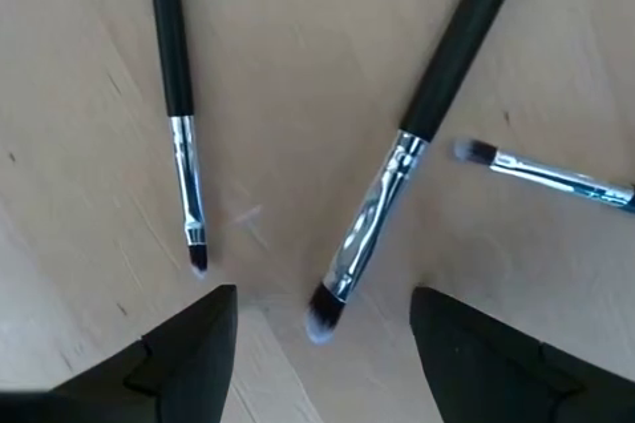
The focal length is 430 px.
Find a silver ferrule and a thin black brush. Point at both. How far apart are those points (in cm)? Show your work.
Silver ferrule: pixel (355, 252), depth ~ 10.0 cm
Thin black brush: pixel (473, 16), depth ~ 8.3 cm
Gap across the image ~ 5.1 cm
Depth gap = 10.0 - 8.3 = 1.7 cm
Distance = sqrt(gap across the image**2 + depth gap**2) = sqrt(5.1**2 + 1.7**2) = 5.4 cm
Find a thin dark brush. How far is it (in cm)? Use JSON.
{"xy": [473, 152], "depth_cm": 9.3}
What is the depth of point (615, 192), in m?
0.093
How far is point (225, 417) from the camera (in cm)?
11.6
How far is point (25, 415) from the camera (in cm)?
3.4
